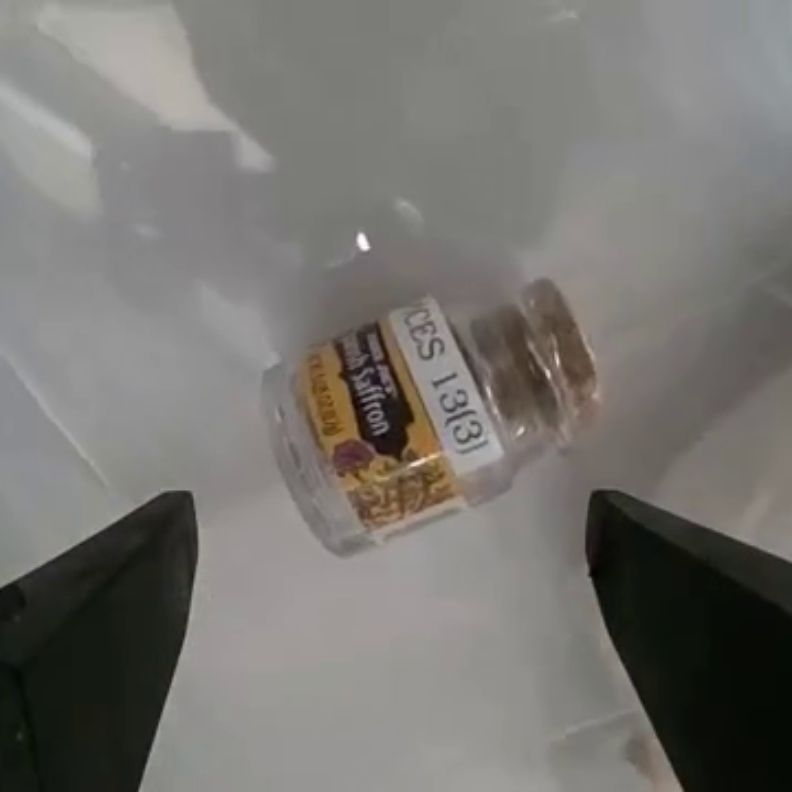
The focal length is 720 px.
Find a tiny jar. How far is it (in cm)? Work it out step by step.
Location: (419, 405)
Edge pixels: (395, 311), (473, 505)
Size in pixels = sqrt((473 - 395)^2 + (505 - 311)^2) = 209 px
Physical size: about 3.7 cm
Distance = focal length * physical size / size in pixels = 720 * 3.7 / 209 = 12.7 cm
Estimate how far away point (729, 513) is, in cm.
14.2
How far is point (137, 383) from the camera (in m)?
0.16
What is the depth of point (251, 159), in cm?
13.9
